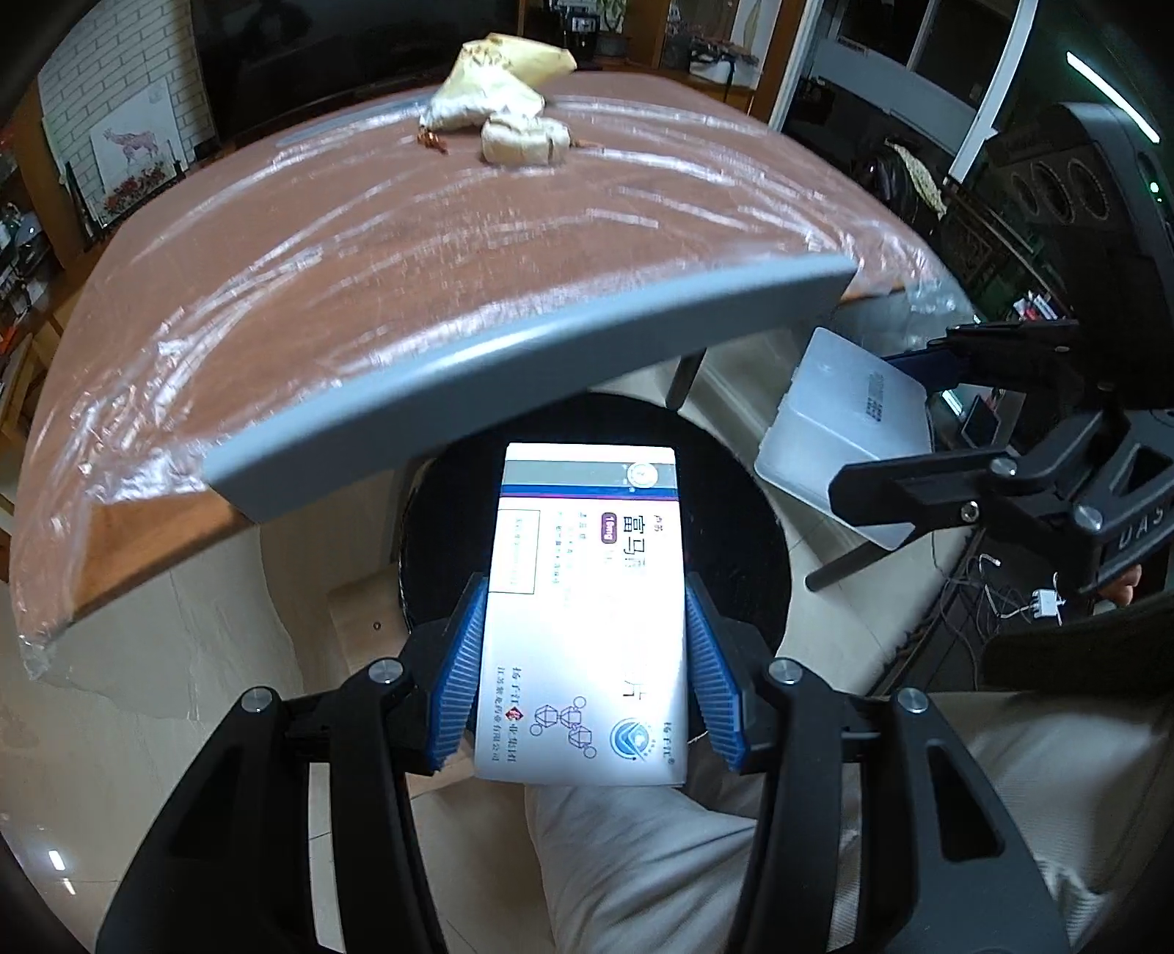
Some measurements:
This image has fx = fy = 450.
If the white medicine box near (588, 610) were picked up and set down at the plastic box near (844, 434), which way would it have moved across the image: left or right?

right

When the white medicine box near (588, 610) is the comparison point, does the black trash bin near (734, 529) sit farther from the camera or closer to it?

farther

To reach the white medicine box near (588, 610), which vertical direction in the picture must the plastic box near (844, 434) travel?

down

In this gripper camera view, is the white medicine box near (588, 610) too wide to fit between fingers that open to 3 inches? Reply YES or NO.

NO

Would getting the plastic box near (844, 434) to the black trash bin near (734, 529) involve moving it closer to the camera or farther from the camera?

farther

